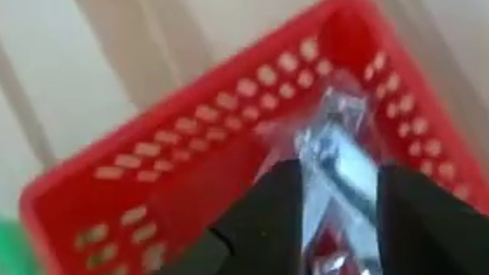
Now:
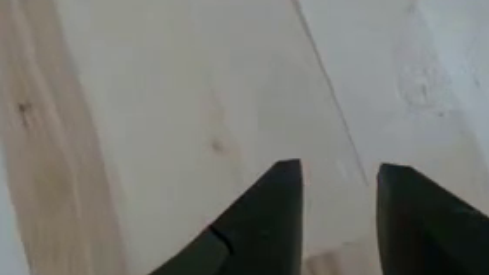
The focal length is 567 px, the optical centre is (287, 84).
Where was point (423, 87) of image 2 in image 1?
out of view
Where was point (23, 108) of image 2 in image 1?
out of view
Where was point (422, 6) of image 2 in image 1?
out of view
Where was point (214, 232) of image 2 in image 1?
on the gripper
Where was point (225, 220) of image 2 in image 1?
on the gripper
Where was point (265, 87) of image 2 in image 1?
out of view
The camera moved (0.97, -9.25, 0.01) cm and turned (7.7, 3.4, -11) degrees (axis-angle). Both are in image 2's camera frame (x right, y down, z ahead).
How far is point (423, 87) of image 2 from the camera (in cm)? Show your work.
In image 1: out of view, so can't triangulate
Estimated depth ≈ 21.9 cm
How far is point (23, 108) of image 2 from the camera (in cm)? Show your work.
In image 1: out of view, so can't triangulate
Estimated depth ≈ 22.9 cm
